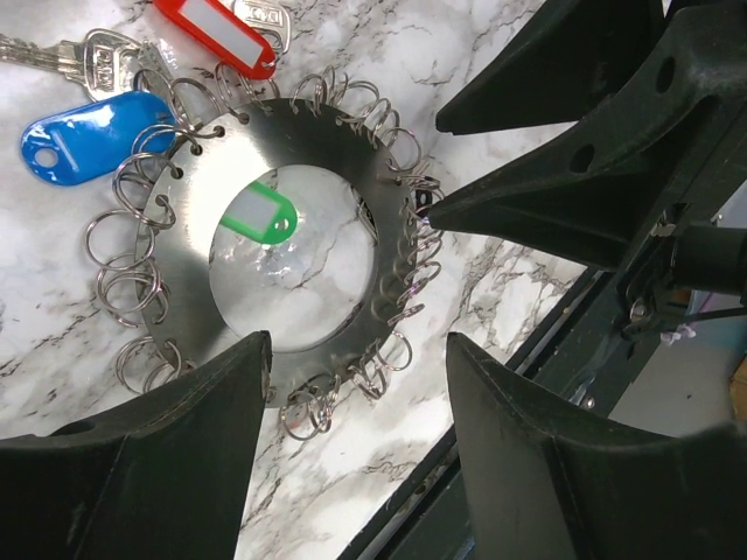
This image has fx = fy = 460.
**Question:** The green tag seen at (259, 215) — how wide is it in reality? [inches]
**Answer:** 1.1 inches

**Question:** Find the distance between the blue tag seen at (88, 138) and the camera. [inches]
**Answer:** 6.0 inches

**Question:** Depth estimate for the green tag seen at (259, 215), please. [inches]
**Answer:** 7.7 inches

